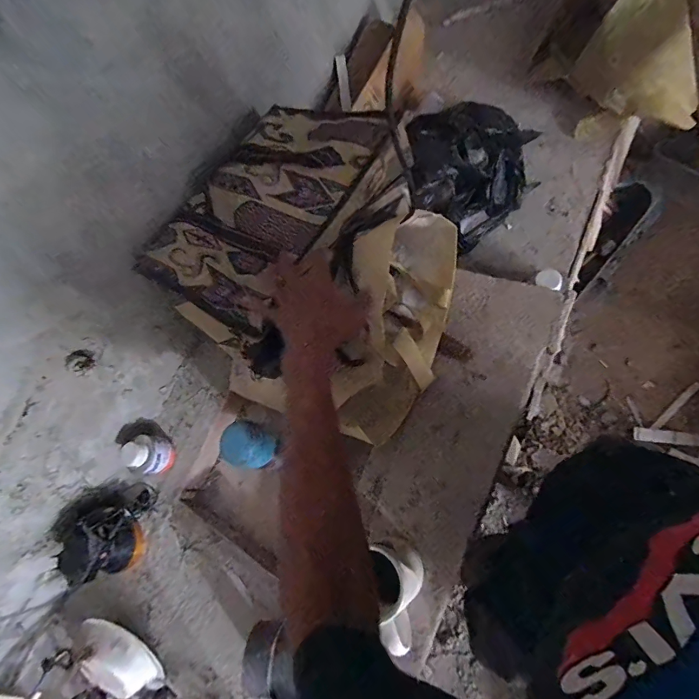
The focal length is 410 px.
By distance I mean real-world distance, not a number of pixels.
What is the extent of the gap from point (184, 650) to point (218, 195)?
722 millimetres

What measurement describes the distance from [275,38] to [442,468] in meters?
0.82

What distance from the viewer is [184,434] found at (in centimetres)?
77.9

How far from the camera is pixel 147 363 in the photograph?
2.438ft

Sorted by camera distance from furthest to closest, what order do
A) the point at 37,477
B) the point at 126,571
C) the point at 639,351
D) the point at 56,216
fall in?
the point at 639,351
the point at 126,571
the point at 37,477
the point at 56,216

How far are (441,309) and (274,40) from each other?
1.952 feet

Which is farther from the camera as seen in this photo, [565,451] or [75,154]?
[565,451]

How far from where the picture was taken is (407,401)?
2.007 ft

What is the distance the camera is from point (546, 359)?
592 millimetres

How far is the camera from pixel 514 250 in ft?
2.62

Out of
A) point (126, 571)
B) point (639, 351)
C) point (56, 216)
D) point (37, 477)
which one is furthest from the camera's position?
point (639, 351)

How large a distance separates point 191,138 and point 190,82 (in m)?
0.09

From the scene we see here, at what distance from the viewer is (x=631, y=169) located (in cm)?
132.6

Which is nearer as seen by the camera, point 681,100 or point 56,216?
point 56,216

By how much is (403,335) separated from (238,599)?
48.5cm

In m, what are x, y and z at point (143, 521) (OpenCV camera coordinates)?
(-0.371, 0.310, 0.739)

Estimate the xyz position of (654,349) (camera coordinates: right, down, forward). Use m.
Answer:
(0.918, -0.001, 1.232)

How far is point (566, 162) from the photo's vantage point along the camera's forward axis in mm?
835

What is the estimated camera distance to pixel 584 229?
74.4cm

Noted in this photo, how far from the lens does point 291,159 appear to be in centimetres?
59.8

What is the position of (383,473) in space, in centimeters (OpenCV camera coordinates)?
(5.1, 18.4, 60.9)

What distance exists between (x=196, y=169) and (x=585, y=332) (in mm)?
1204

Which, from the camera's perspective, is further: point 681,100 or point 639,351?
point 639,351
